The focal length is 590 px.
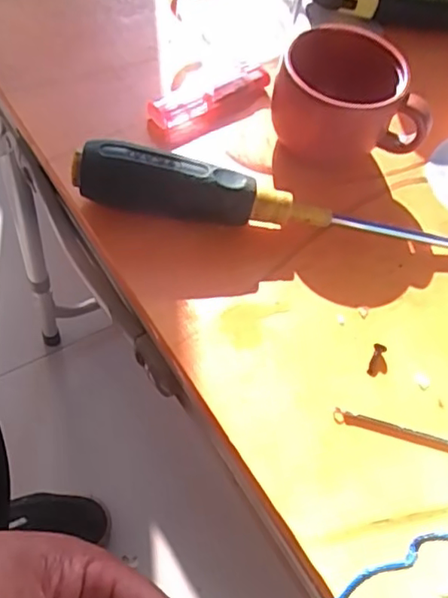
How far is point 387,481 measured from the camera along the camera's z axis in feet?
0.83

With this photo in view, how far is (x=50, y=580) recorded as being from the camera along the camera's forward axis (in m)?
0.21

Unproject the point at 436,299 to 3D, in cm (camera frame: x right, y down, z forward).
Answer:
(10.6, 0.1, 31.1)

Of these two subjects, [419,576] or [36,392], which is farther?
[36,392]

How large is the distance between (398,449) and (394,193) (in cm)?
15.1

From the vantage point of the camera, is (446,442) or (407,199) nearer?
(446,442)

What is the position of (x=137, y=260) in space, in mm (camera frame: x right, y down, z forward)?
(-43, -19, 294)

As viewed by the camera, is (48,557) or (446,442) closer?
(48,557)

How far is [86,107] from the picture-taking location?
1.168 ft

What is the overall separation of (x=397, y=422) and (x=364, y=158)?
0.482 feet

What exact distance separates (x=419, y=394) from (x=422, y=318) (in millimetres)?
43

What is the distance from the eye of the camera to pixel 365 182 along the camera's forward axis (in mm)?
350

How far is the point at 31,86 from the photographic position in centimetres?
35.7

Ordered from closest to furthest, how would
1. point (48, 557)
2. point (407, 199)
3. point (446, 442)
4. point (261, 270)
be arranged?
point (48, 557)
point (446, 442)
point (261, 270)
point (407, 199)

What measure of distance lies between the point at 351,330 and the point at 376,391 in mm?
33

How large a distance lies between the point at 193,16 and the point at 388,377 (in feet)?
0.83

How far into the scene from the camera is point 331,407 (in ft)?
0.88

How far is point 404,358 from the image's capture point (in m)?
0.29

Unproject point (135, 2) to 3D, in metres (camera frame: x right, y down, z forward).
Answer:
(-0.060, -0.195, 0.416)

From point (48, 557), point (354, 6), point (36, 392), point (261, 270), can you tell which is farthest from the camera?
point (36, 392)

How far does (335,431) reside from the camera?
0.859 feet

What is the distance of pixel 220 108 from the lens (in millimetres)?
363

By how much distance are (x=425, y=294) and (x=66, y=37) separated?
0.924 feet
